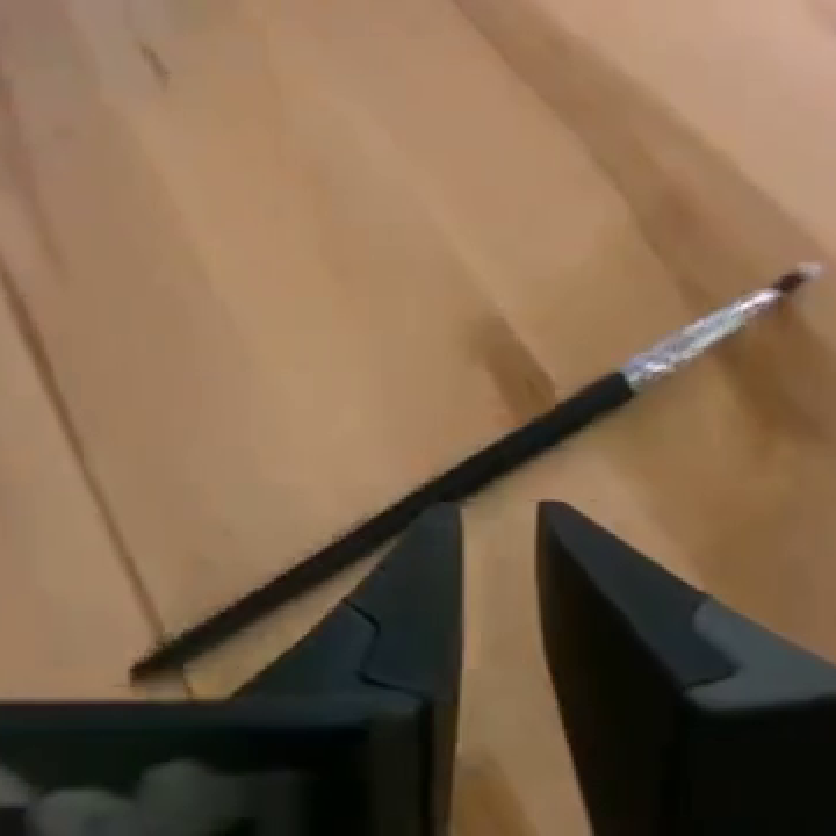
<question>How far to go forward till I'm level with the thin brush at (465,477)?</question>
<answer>3 centimetres.</answer>
